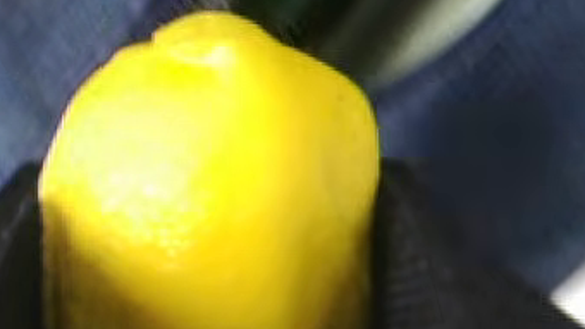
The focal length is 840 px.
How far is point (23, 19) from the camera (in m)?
0.18
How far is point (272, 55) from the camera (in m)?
0.11
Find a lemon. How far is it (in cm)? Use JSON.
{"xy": [209, 178], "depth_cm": 9.7}
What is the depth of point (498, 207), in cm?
15.9
